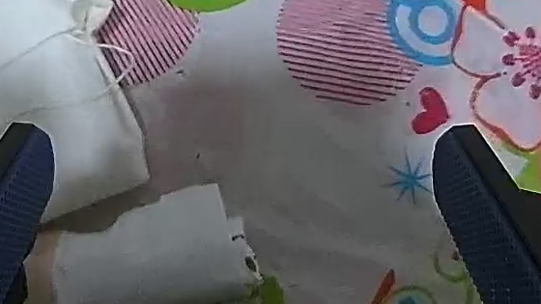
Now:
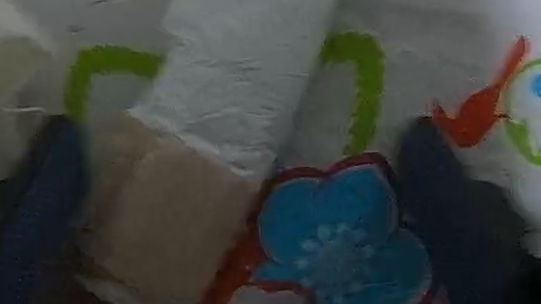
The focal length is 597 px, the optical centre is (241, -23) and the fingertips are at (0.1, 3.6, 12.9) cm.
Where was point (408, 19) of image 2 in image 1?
[301, 260]
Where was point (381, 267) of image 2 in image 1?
out of view
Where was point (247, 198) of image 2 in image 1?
out of view
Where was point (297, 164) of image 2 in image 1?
out of view
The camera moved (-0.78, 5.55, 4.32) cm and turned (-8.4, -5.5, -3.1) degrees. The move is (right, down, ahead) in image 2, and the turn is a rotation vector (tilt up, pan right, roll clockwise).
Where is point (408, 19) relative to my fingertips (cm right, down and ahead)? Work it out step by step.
Same point in image 1: (301, 260)
Lens distortion: too large to triangulate
Depth ≈ 13.8 cm
Right of the camera = (x − centre x) × depth ÷ focal length = (408 − 241) × 13.8 ÷ 597 = 3.9 cm
Down from the camera = (y − centre y) × depth ÷ focal length = (19 − (-23)) × 13.8 ÷ 597 = 1.0 cm
From the fingertips = (right, down, depth) − fingertips = (3.9, 1.0, 13.8) − (0.1, 3.6, 12.9) = (3.8, -2.6, 0.9) cm
Would closing now pinch that exact spot? no
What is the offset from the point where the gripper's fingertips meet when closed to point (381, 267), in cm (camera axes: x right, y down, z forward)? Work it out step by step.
Same point in image 1: out of view, so can't triangulate
Depth ≈ 10.9 cm
Right of the camera ≈ 2.8 cm
Down from the camera ≈ 5.9 cm
From the fingertips = (right, down, depth) − fingertips = (2.8, 5.9, 10.9) − (0.1, 3.6, 12.9) = (2.7, 2.3, -2.0) cm
Would closing now pinch that exact spot? maybe
